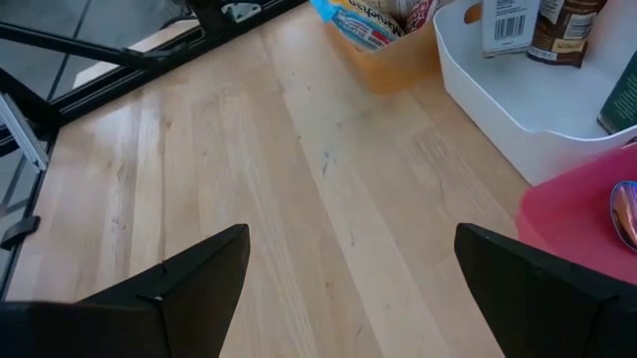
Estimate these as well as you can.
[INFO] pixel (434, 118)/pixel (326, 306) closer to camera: Pixel (326, 306).
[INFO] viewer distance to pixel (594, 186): 22.5 cm.
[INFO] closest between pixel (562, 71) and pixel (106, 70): Pixel (562, 71).
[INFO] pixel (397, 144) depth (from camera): 33.8 cm.
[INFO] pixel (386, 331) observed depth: 24.5 cm.
